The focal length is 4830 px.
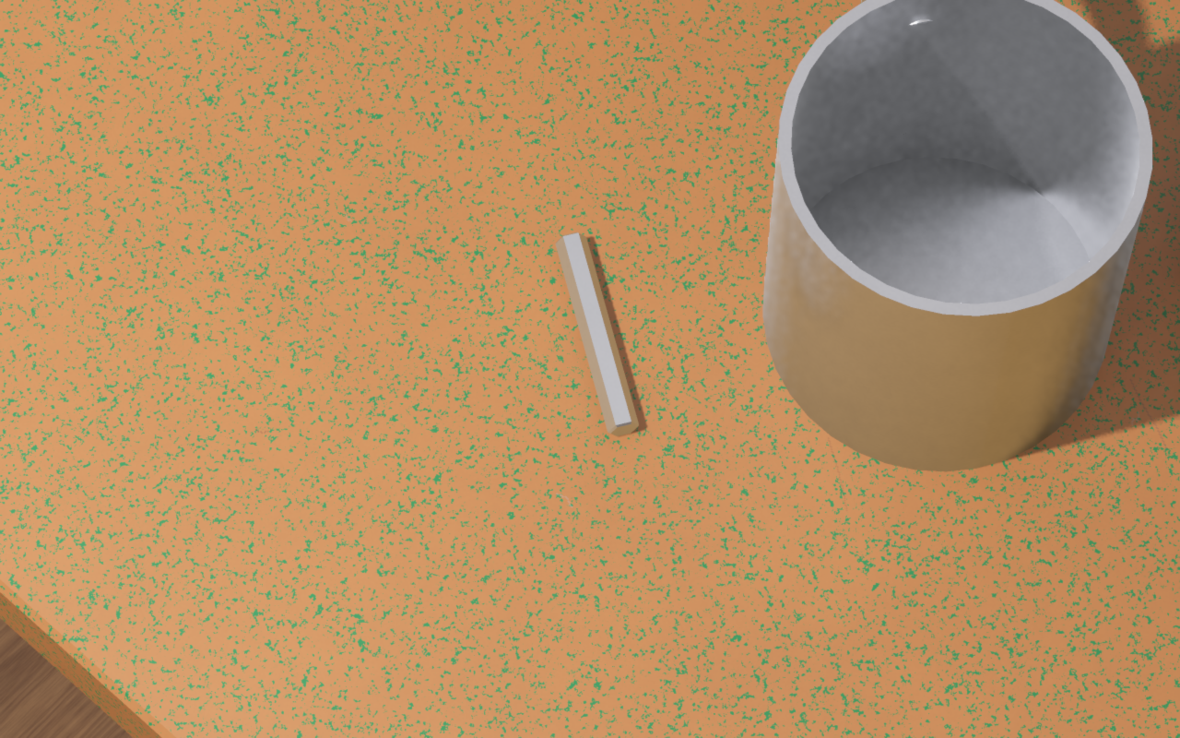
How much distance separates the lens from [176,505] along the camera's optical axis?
119.6 centimetres

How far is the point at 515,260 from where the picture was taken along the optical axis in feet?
4.010

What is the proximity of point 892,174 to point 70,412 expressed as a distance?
216mm

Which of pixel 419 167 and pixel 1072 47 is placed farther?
pixel 419 167

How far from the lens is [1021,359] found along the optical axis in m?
1.141

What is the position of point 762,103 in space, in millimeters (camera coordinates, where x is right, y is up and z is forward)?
(44, 68, 1240)

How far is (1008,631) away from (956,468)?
0.144ft

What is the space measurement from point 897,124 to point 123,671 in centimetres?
23.5

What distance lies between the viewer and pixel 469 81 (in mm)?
1242

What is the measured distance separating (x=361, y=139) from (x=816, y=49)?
149 millimetres

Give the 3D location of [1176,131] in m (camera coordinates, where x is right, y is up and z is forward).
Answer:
(0.150, 0.061, 1.237)

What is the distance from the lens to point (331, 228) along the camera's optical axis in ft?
4.021

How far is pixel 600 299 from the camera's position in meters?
1.212

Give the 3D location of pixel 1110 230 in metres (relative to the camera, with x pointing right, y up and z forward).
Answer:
(0.128, 0.034, 1.185)

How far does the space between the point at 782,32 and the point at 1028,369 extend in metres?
0.142

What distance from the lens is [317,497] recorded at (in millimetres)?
1197

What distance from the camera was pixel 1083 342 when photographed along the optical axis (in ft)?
3.800

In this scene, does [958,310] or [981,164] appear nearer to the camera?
[958,310]

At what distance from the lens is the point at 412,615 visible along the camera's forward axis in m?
1.185

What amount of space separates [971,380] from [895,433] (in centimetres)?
4.1
